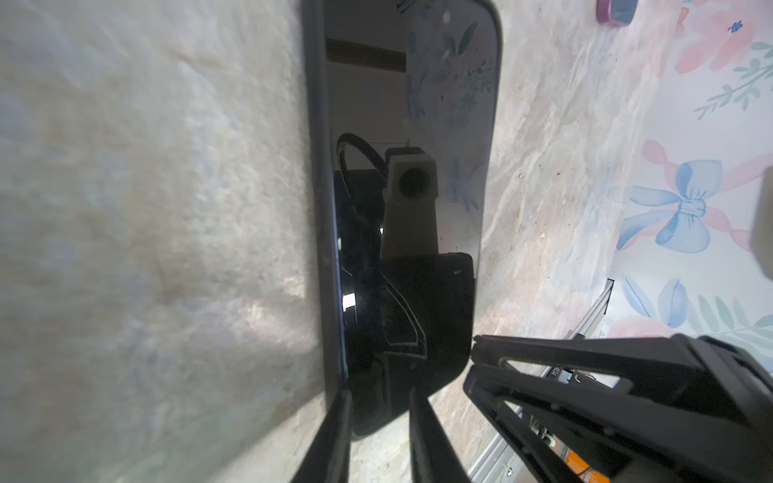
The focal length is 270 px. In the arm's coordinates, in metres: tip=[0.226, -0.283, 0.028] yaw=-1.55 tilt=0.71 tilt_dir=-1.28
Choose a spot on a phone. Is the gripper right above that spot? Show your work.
Phone: at (404, 61)
Going straight down, the gripper lands at: (353, 379)
Error right in the image ≈ 0.022 m
Error up in the image ≈ 0.106 m
Image right, in the arm's axes = (cos(yaw), sin(yaw)) = (cos(-1.55), sin(-1.55)) = (0.021, -1.000)
Image up, in the arm's axes = (-sin(yaw), cos(yaw)) = (1.000, 0.021)
Move = error right × image right + error up × image up = 0.022 × (0.021, -1.000) + 0.106 × (1.000, 0.021) = (0.106, -0.020) m
Goal = tip + move = (0.226, -0.283) + (0.106, -0.020) = (0.332, -0.303) m
Length of the move = √(0.106² + (-0.020)²) = 0.108 m
Lined up (within 0.02 m)? 0.108 ≥ 0.02, so no
